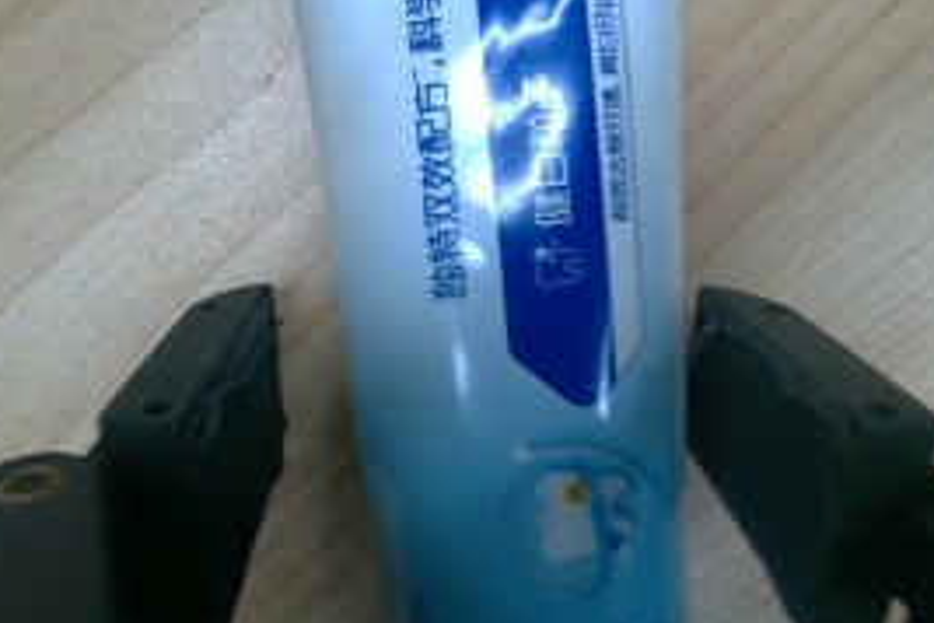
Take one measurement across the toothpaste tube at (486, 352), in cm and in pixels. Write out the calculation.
Actual size ≈ 3.2 cm
Endpoints: (352, 354), (681, 350)
Size in pixels = √((681 - 352)² + (354 - 350)²) = 329 px
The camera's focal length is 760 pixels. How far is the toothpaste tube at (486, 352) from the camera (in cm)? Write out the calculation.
Distance from the camera = focal length · actual size / size in pixels = 760 · 3.2 / 329 = 7.4 cm
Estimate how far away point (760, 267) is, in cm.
10.8
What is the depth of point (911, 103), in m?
0.104
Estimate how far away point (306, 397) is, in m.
0.111
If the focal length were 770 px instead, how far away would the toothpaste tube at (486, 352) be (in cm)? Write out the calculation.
Distance from the camera = focal length · actual size / size in pixels = 770 · 3.2 / 329 = 7.5 cm
